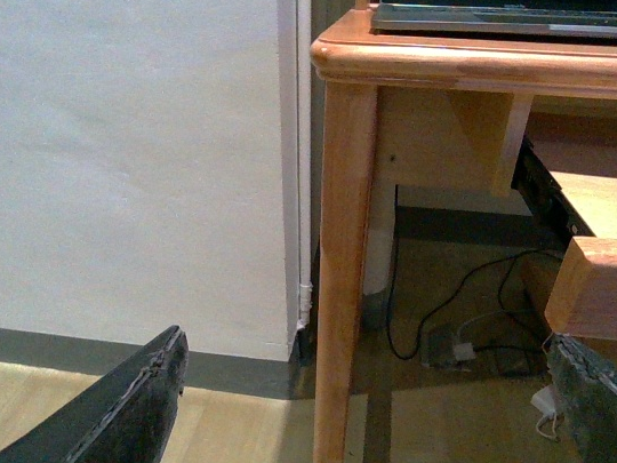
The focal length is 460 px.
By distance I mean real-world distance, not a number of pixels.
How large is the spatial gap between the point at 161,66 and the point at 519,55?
1.658 ft

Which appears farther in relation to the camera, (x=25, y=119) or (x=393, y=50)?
(x=25, y=119)

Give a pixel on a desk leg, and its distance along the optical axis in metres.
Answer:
(344, 292), 0.425 metres

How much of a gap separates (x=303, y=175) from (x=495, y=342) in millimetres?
699

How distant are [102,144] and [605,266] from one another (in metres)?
0.707

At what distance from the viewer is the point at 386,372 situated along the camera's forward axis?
40.79 inches

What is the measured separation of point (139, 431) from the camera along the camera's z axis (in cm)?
8.0

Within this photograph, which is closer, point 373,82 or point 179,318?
point 373,82

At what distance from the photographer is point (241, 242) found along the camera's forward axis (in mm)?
779

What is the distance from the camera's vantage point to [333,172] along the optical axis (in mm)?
364

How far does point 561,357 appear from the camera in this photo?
93 mm

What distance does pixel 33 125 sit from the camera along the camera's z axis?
0.718 meters

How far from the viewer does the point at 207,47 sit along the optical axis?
62.8cm

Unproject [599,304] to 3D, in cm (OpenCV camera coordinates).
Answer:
(13.4, 3.4, 20.3)

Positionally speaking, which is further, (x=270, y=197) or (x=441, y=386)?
(x=441, y=386)

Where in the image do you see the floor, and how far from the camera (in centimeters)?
(247, 450), 86.2 centimeters

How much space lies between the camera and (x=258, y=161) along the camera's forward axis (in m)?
0.702

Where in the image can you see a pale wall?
(121, 142)

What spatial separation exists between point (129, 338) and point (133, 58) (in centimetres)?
55.0

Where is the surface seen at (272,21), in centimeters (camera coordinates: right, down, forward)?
(-4.6, -27.2, 60.2)
